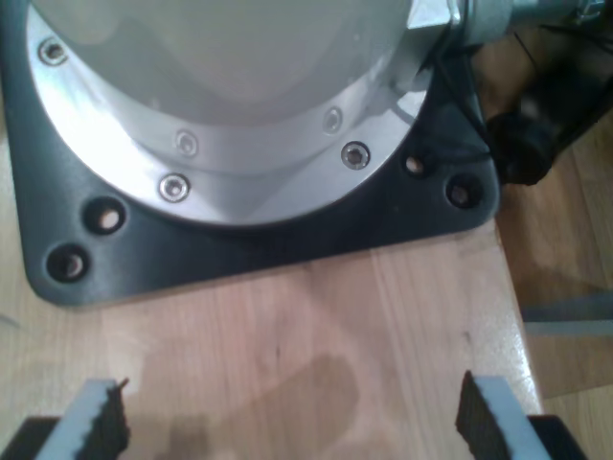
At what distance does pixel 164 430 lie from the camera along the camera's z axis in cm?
17.4

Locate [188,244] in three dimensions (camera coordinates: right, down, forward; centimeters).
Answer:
(-3.7, 0.3, 17.9)

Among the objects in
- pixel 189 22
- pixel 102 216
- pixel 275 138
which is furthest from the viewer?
pixel 102 216

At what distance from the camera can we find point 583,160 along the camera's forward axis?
3.349ft

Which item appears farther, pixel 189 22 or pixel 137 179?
pixel 137 179

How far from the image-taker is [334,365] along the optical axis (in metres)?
0.181

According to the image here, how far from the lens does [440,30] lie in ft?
0.493

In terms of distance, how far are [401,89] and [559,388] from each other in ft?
3.056

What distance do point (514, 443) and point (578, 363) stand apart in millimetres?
969

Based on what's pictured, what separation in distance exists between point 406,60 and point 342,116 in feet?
0.078

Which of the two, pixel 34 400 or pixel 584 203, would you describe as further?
pixel 584 203

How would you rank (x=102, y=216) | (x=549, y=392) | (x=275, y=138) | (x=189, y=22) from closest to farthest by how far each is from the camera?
1. (x=189, y=22)
2. (x=275, y=138)
3. (x=102, y=216)
4. (x=549, y=392)

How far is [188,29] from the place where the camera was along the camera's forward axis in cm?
10.5

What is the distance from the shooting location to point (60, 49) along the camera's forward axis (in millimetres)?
172

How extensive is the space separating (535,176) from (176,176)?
115 millimetres

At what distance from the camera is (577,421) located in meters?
0.967

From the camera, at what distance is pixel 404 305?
0.185m

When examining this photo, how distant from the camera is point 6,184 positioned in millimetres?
180

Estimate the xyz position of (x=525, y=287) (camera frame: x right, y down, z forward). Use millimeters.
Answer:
(364, 88, 984)

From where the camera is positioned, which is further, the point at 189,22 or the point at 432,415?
the point at 432,415

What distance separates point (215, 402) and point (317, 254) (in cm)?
5.4

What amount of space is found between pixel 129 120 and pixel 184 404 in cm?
8.4

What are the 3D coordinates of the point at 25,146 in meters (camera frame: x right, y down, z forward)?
(-0.085, -0.026, 0.177)
